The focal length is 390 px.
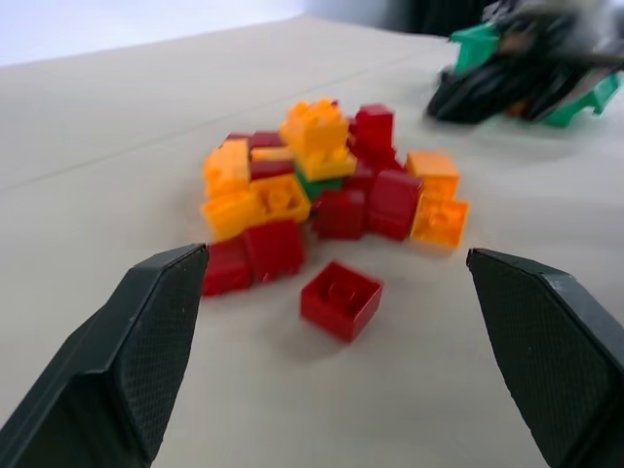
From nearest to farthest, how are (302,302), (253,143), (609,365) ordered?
(609,365) → (302,302) → (253,143)

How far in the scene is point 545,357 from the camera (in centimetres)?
7.0

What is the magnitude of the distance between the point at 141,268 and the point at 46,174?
12.06 inches

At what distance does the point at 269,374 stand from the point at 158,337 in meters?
0.114

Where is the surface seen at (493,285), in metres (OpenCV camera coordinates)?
(0.043, 0.012, 0.091)

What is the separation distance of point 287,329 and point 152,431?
12.9 centimetres

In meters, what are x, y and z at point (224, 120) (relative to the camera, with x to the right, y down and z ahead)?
(-0.093, -0.123, 0.409)

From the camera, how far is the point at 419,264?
0.240 meters

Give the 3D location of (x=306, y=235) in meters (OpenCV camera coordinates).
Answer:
(-0.003, 0.000, 0.261)

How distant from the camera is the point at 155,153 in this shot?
347 millimetres

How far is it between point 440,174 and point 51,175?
1.004ft

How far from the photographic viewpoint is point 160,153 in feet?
1.139

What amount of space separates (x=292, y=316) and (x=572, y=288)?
148mm

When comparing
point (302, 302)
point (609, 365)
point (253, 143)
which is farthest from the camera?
point (253, 143)

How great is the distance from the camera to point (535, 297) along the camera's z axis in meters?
0.074

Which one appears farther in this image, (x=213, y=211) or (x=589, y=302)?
(x=213, y=211)

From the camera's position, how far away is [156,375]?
69 mm

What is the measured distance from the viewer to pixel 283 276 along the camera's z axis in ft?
0.745

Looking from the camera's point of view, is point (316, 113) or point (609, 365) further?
point (316, 113)

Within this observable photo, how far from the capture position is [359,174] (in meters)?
0.250

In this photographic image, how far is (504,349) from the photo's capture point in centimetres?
8.5

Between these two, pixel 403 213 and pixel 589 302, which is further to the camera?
pixel 403 213

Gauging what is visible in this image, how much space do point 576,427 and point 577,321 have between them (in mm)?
18
